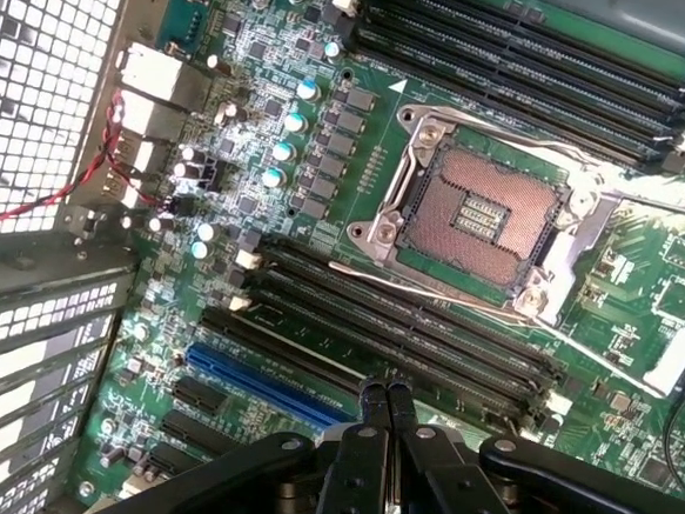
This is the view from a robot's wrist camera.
Q: Looking at this photo, what's the depth of the bare processor socket at (476, 214)? Use metres. Format: JSON
A: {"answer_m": 0.201}
Q: What's the distance to the point at (407, 146) from the camera position? Use metres. Format: JSON
A: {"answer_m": 0.199}
Q: The point at (303, 329) closer than 0.1 m to the lens? Format: JSON
A: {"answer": false}
Q: What's the distance between the point at (589, 18) and the point at (610, 378)? Use metres. Format: JSON
A: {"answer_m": 0.152}
